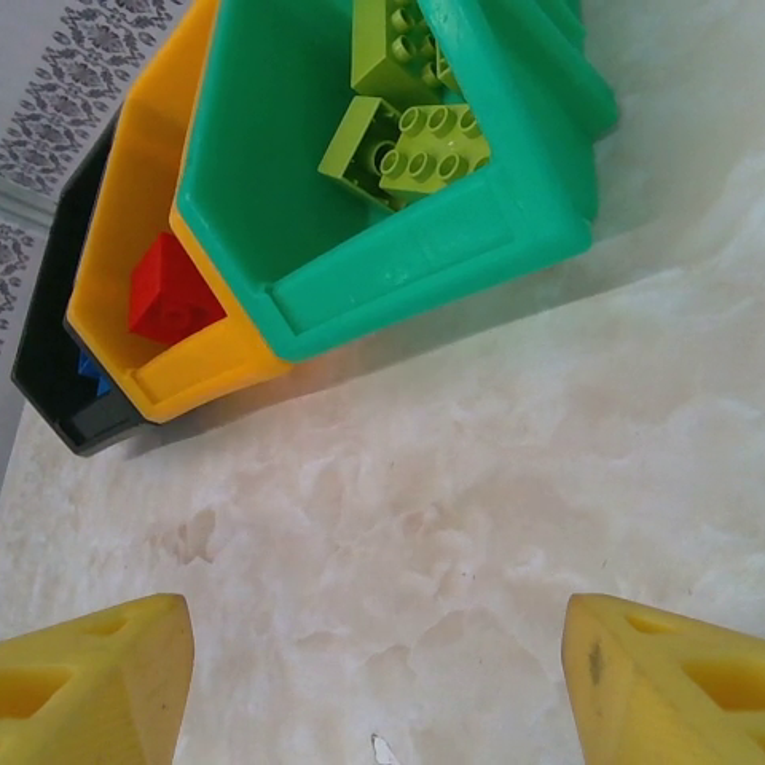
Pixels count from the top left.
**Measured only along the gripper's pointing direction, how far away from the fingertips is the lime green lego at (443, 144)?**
Roughly 0.153 m.

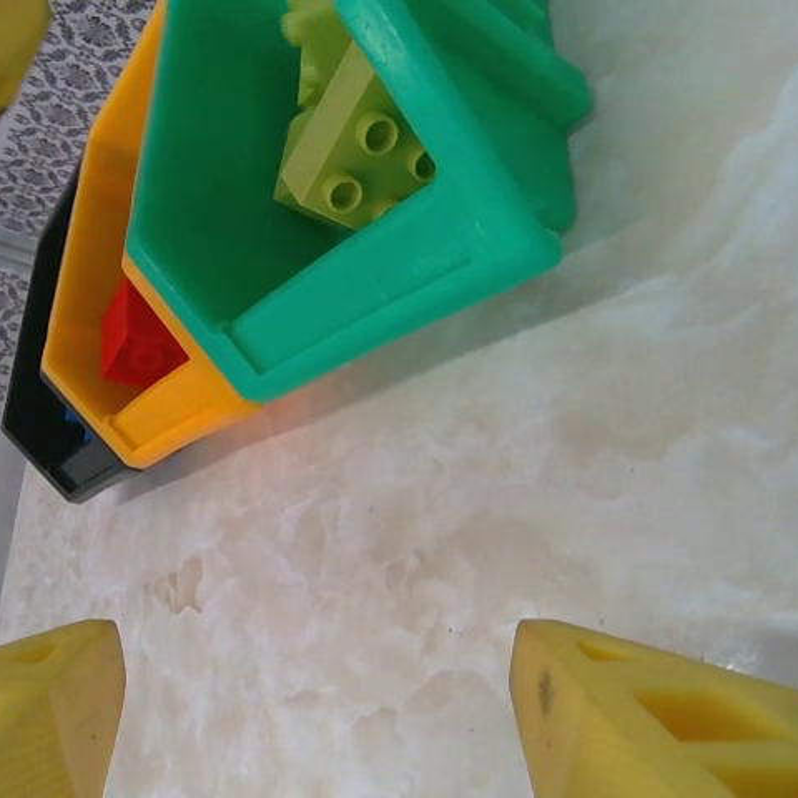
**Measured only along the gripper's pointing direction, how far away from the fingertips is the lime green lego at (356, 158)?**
Roughly 0.103 m.

